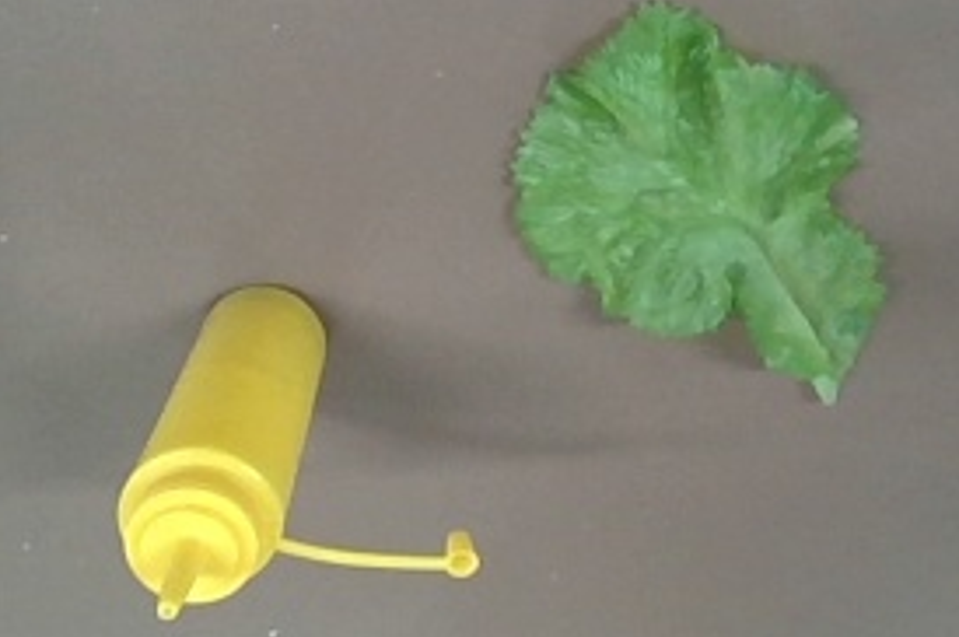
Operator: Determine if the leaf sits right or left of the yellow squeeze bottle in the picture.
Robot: Right.
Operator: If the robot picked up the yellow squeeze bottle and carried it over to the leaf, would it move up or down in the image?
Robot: Up.
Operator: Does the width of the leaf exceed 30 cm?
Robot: No.
